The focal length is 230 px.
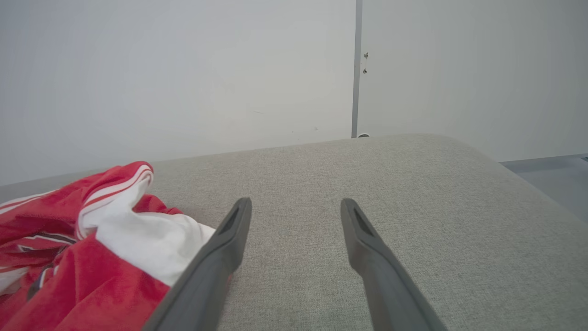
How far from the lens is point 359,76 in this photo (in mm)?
590

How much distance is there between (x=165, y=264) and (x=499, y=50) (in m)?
0.849

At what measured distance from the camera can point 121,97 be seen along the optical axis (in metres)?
0.523

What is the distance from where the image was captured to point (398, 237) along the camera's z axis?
21.2 cm

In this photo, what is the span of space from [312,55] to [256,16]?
14.1 cm

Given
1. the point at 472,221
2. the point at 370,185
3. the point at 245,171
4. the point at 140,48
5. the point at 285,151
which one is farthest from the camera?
the point at 140,48

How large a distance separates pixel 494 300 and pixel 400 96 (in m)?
0.592

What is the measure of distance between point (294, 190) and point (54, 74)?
2.079 feet

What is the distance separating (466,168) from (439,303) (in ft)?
0.725

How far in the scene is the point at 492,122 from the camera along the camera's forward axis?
0.676m

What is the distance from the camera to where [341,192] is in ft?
0.893

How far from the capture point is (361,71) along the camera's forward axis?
0.589 m

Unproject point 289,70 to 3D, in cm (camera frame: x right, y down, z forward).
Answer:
(-1.2, -26.4, 52.6)

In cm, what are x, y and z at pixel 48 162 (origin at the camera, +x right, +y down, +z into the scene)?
(-67.1, -5.5, 58.5)

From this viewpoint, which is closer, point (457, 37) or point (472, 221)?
point (472, 221)

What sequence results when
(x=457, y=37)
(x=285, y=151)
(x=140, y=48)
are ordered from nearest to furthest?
(x=285, y=151), (x=140, y=48), (x=457, y=37)

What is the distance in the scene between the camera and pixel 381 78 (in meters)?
0.602

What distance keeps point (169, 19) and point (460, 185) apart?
60.3 centimetres

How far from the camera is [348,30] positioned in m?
0.489

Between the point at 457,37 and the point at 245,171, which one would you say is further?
the point at 457,37

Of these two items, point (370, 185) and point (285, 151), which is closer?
point (370, 185)

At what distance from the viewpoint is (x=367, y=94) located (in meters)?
0.625

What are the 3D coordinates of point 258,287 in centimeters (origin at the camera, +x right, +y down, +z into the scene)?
(-2.9, 8.4, 18.2)
